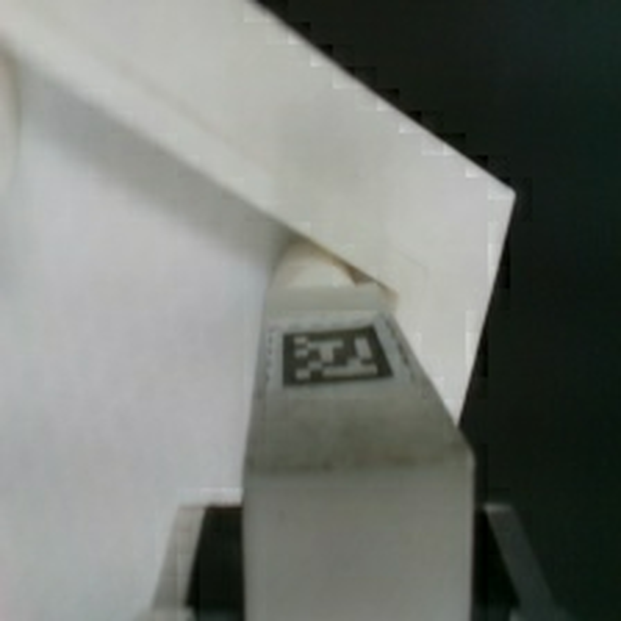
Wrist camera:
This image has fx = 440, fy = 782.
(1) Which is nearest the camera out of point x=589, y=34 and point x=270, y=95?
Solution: point x=270, y=95
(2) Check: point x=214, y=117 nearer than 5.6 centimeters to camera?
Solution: No
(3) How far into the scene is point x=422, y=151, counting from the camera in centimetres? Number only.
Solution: 12.6
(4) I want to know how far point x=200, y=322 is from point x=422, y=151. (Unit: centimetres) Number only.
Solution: 8.2
